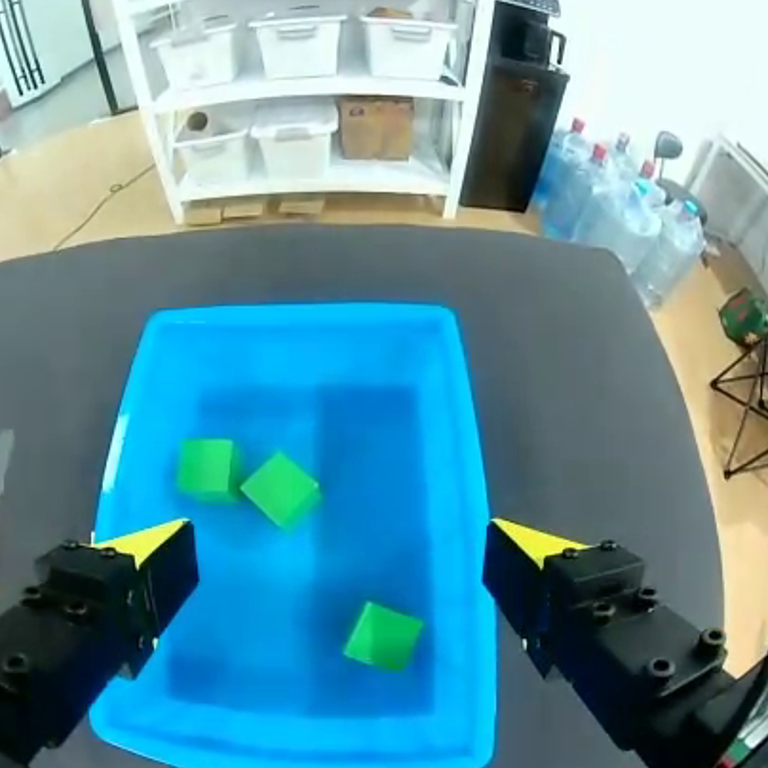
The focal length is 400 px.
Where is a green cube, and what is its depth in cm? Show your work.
Position in the image: (286, 493)
Opposite edges: (260, 467), (304, 512)
Span in the image = √((304 − 260)² + (512 − 467)²) = 63 px
Physical span ≈ 3.2 cm
Depth = focal length × physical span ÷ span in the image = 400 × 3.2 ÷ 63 = 20.3 cm
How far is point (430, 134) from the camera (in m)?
1.447
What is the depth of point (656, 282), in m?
1.137
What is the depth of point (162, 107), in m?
1.004
